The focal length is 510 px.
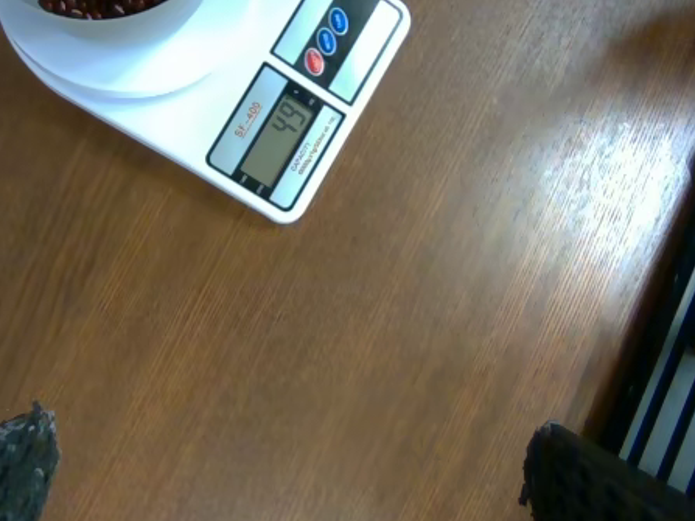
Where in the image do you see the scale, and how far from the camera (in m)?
(307, 103), 0.290 m

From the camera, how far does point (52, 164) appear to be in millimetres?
279

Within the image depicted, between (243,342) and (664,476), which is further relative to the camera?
(664,476)

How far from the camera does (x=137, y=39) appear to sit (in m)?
0.239

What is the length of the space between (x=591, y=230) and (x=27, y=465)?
334 millimetres

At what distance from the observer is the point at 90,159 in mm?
283

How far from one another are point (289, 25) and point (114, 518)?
29.7 centimetres

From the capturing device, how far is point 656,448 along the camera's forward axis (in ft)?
1.025

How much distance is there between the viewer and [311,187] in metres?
0.290

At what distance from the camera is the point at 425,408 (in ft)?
1.006

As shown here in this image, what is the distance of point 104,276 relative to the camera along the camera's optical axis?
11.00 inches

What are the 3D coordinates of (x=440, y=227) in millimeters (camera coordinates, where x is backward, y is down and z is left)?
(-317, -20, -56)

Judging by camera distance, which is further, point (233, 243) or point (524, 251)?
point (524, 251)

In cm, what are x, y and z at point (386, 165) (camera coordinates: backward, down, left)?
(-31.4, -5.8, -2.3)

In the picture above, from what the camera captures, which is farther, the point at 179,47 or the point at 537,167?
the point at 537,167

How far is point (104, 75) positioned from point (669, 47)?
0.357 m

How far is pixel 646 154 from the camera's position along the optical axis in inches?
13.64

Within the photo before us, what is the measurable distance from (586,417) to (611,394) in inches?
0.87
